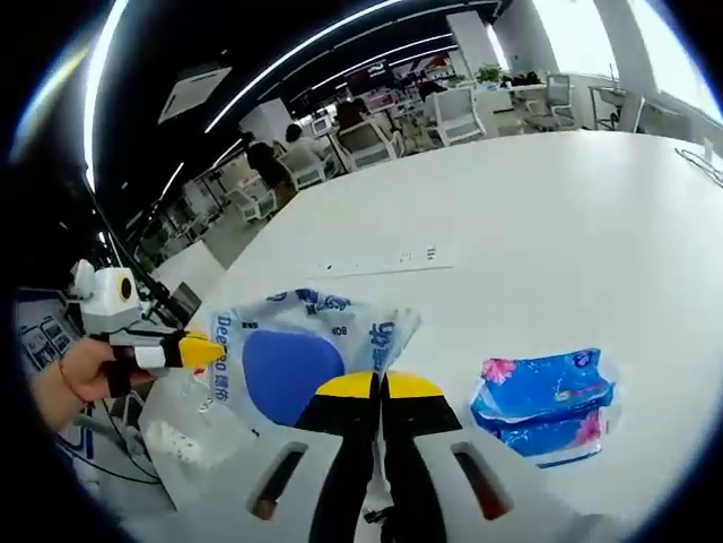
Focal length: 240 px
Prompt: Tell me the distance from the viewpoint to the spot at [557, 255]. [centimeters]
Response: ~25.7cm

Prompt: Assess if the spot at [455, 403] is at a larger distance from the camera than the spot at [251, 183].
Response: no

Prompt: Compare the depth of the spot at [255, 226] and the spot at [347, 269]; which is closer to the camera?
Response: the spot at [347, 269]

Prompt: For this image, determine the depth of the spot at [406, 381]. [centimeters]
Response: ~9.3cm

